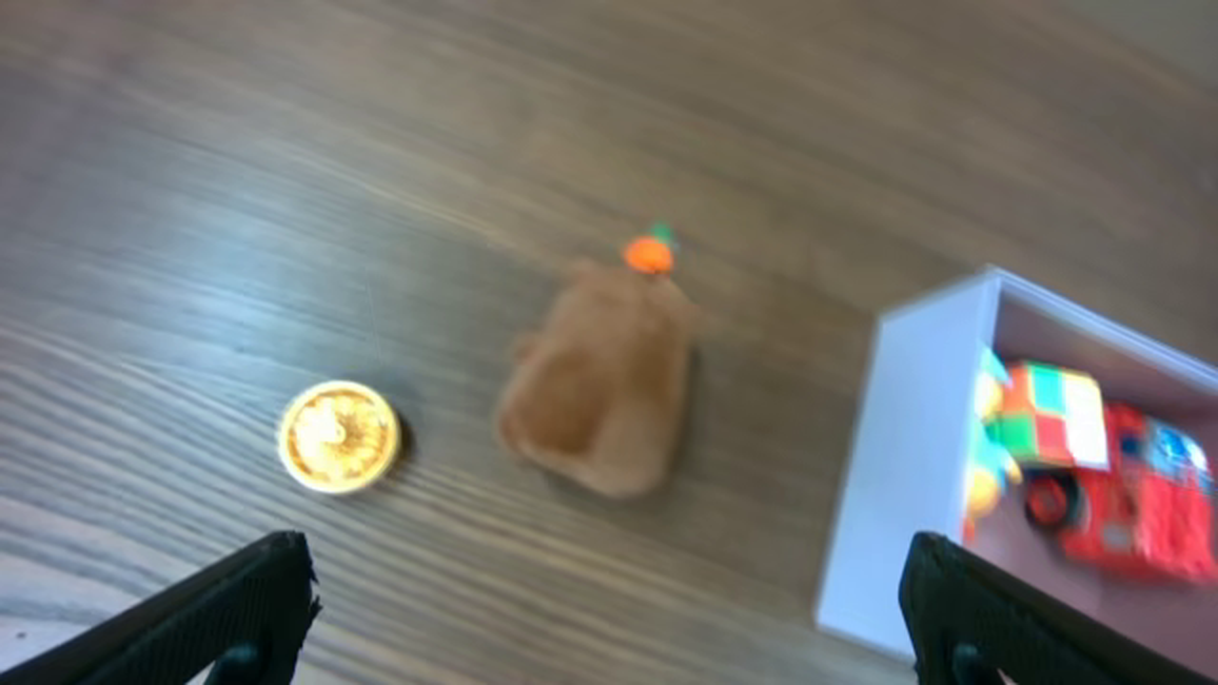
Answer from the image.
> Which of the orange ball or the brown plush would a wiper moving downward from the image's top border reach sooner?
The orange ball
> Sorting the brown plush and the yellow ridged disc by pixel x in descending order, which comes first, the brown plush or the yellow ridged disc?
The brown plush
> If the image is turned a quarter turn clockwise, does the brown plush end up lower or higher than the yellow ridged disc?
Lower
